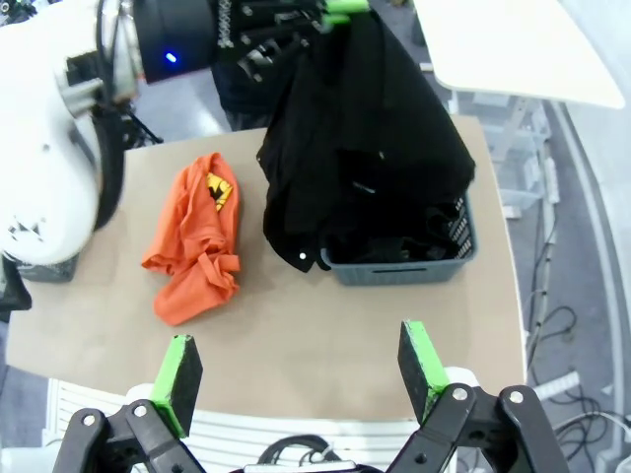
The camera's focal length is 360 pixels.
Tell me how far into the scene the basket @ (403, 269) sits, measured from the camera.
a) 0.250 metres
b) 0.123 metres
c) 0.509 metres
c
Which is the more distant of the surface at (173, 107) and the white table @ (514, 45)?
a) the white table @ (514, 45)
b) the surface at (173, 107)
b
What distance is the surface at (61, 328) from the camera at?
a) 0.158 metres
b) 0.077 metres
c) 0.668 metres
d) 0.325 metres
c
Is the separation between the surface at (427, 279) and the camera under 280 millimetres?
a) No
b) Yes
a
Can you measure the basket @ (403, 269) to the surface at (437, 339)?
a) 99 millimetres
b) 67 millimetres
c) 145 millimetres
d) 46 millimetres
c
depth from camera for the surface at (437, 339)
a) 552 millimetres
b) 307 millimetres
a
